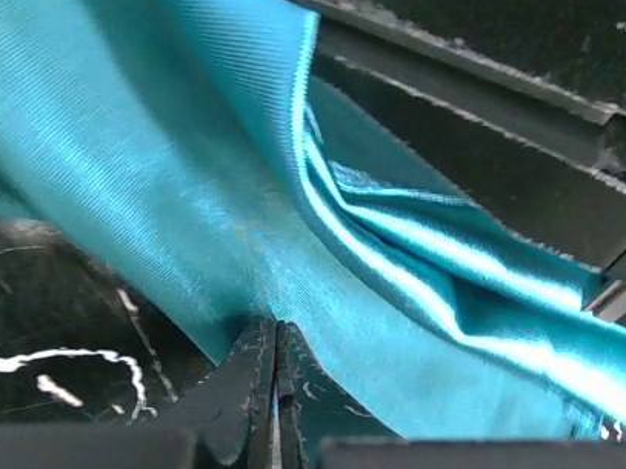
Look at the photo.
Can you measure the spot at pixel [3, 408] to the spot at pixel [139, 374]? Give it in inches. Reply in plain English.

Straight-line distance, the spot at pixel [3, 408] to the spot at pixel [139, 374]: 1.2 inches.

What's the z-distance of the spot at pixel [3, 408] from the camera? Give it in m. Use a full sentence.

The distance from the camera to the spot at pixel [3, 408] is 0.123 metres.

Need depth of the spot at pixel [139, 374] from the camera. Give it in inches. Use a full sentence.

The spot at pixel [139, 374] lies at roughly 5.4 inches from the camera.

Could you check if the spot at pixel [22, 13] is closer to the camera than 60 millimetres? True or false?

False

